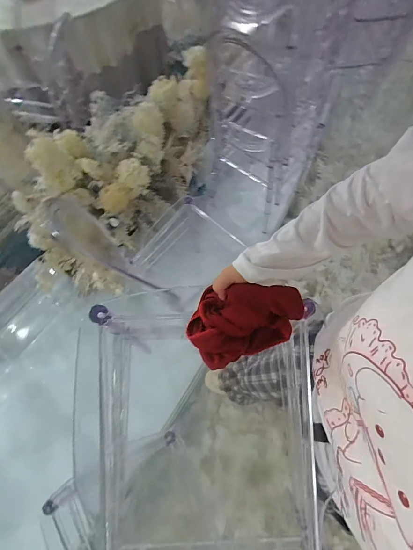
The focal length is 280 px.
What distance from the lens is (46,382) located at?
1343 mm

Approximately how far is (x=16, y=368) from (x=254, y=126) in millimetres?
1581

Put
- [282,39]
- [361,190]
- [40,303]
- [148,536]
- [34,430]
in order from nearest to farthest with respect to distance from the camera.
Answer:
[361,190], [282,39], [148,536], [34,430], [40,303]

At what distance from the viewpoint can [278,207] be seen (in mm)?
1444

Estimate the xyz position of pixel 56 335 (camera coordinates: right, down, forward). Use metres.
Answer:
(-0.742, 0.299, 1.412)

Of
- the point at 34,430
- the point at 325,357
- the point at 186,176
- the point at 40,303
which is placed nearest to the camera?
the point at 325,357

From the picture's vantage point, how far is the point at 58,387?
1.35m

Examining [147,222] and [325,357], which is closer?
[325,357]

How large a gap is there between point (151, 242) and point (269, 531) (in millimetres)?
1281

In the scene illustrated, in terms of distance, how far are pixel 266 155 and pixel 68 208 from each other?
89.5 cm

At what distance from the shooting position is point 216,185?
1655mm

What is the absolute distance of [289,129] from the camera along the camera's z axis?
1.06 m

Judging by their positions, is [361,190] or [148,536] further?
[148,536]

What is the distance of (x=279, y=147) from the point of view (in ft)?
3.69

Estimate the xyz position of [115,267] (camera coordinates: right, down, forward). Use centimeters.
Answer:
(-45.1, -3.8, 140.8)

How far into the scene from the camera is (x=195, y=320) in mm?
415

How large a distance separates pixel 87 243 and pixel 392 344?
1.37m

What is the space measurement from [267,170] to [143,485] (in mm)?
1421

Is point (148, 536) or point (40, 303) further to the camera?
point (40, 303)

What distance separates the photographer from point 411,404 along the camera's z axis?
173 millimetres

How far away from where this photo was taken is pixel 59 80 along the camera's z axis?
5.942ft

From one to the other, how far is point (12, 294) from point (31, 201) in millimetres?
654

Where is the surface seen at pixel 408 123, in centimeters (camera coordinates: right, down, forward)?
(155.6, -116.9, 219.6)
